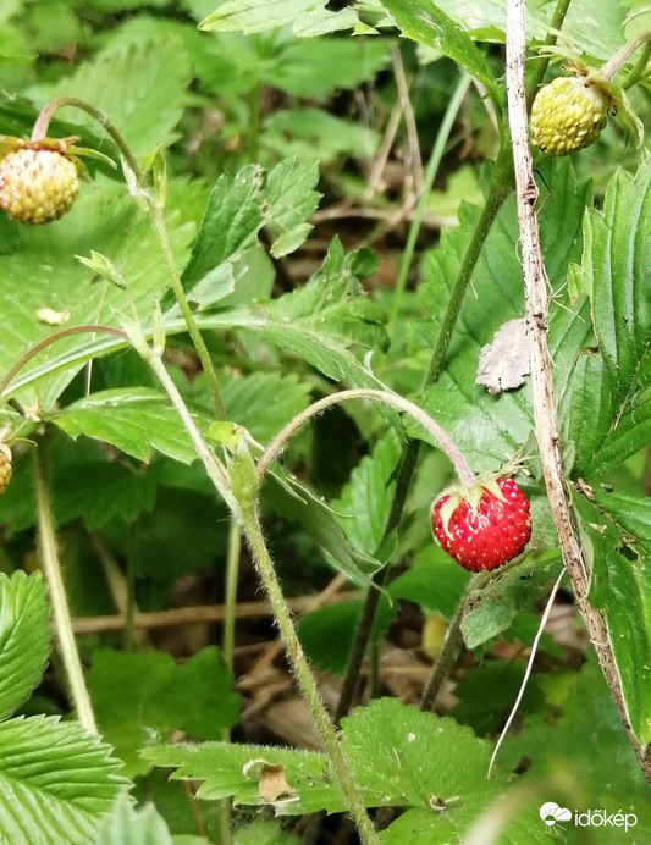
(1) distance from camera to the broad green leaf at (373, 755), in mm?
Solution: 185
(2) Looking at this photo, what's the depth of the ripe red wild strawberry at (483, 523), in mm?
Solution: 157
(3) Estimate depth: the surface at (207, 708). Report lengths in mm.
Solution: 217
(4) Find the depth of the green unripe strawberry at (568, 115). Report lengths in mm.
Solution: 167
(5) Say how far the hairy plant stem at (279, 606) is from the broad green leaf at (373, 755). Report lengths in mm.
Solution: 40
